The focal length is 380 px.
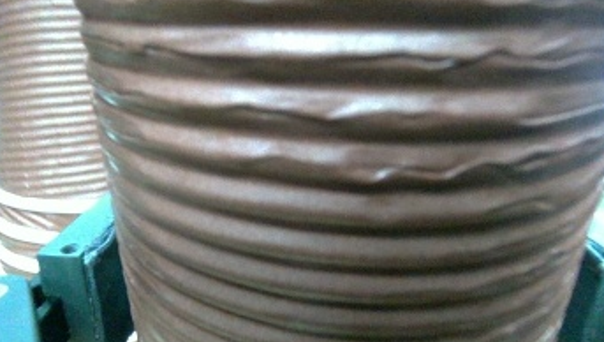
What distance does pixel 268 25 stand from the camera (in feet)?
0.133

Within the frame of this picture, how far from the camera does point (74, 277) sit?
64mm

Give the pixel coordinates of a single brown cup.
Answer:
(358, 171)

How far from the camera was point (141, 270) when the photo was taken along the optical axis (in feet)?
0.188

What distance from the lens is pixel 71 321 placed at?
0.067m

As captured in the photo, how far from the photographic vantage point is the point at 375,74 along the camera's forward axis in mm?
41

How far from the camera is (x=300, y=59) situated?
0.041 m

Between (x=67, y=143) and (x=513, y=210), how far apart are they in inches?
6.50

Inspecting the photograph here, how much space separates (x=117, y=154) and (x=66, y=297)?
0.031m

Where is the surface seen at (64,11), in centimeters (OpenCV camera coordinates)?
(-9.8, -6.6, 15.3)

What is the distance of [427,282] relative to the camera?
48 millimetres

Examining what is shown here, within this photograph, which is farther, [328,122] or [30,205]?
[30,205]

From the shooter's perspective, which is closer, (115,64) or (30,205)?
(115,64)

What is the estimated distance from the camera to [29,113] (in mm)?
154

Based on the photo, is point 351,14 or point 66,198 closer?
point 351,14

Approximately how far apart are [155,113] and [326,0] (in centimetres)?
2.5

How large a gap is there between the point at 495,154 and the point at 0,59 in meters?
0.192

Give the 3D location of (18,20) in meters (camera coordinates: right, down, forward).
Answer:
(-0.117, -0.062, 0.153)
